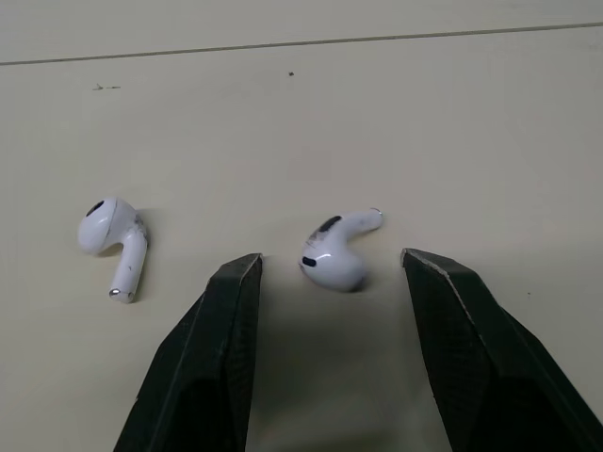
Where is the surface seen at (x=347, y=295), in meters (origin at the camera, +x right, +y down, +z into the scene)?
(0.012, 0.018, 0.098)

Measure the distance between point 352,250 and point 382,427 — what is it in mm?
44

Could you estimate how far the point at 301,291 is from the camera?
98mm

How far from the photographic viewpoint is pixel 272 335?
0.092 meters

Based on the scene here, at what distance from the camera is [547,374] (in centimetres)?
6.0

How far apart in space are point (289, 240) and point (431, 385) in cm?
5.1

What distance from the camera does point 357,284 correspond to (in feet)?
0.320

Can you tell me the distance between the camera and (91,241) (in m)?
0.100

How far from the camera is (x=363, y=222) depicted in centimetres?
10.4

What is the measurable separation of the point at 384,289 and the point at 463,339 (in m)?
0.031

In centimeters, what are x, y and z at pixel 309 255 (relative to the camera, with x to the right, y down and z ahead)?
(0.2, 0.8, 9.8)

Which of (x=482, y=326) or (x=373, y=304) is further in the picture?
(x=373, y=304)

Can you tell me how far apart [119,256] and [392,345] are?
7.9cm

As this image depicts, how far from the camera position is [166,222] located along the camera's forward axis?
0.111m

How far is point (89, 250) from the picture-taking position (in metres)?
0.101

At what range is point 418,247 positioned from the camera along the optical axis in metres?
0.103

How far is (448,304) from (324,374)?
33mm

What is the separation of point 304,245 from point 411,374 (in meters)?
0.042

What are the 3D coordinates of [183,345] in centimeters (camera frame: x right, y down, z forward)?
(-2.1, 2.1, 6.6)

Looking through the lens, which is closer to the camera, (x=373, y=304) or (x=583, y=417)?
(x=583, y=417)
